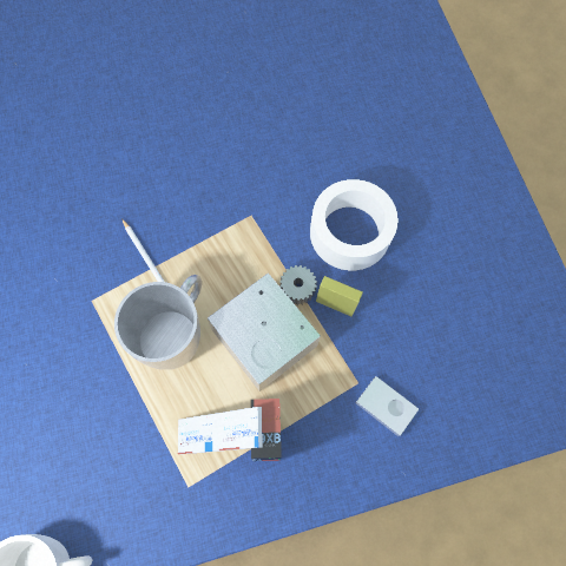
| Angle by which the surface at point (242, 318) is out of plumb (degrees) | 90 |
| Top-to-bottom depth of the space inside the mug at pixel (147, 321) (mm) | 88 |
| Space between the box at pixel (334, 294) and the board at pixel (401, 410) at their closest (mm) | 81 |
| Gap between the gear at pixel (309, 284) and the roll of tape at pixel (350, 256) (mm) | 29 |
